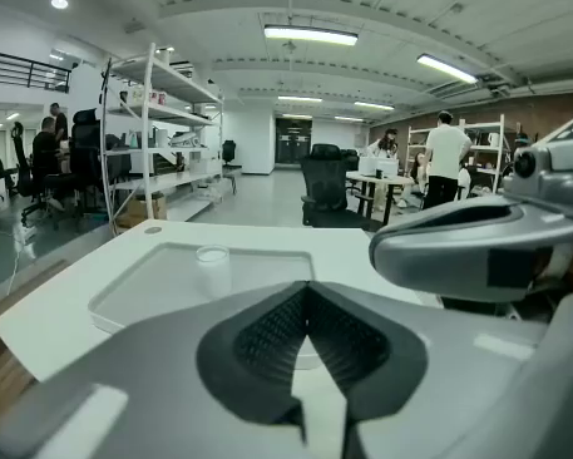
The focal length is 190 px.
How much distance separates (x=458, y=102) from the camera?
8.658 feet

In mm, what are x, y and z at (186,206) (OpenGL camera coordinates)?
(-1435, 291, -2573)

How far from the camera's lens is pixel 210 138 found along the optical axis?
16.593ft

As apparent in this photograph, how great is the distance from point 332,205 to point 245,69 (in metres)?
3.25

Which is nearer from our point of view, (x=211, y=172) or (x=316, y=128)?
(x=211, y=172)

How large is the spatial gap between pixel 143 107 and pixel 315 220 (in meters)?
1.73

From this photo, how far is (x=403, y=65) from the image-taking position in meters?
2.23

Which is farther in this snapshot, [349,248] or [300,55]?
[300,55]

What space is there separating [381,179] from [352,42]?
1.74m

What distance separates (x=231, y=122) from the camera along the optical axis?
5.12 metres

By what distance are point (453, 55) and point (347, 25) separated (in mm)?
1742

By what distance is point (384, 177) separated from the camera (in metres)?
2.02

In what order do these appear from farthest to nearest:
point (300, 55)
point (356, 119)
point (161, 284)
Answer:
point (356, 119)
point (300, 55)
point (161, 284)

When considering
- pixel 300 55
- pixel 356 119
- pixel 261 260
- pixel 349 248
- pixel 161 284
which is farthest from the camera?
pixel 356 119

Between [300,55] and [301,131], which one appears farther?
[301,131]

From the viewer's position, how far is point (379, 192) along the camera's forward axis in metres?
2.74

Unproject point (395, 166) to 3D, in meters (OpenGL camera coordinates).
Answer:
(1.327, 0.741, -1.977)

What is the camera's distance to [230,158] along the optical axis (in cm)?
559.0

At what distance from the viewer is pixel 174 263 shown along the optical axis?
0.38 meters

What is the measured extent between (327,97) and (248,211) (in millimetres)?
4000

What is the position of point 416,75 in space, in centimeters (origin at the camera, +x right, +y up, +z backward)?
(258.6, 300.1, -244.9)

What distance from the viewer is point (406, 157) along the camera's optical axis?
4.28 metres

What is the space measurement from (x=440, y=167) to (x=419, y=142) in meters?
3.31
